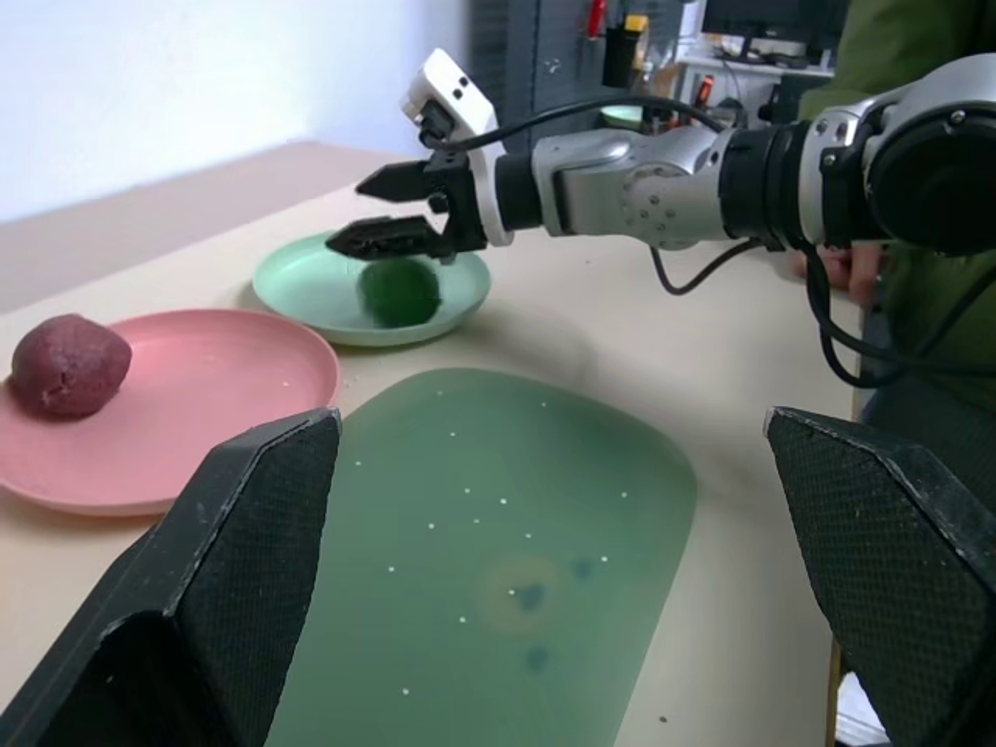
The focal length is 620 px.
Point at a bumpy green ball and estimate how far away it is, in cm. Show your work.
Pixel: (399, 290)
Opposite edges: (361, 297), (438, 288)
Apparent size = sqrt((438 - 361)^2 + (297 - 288)^2) = 78 px
True size: about 6.2 cm
Depth = focal length * true size / apparent size = 620 * 6.2 / 78 = 49.3 cm
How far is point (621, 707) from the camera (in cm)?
24.0
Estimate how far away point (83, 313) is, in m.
0.469
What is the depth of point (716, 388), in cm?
42.6
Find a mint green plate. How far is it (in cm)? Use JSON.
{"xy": [304, 296], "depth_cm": 49.0}
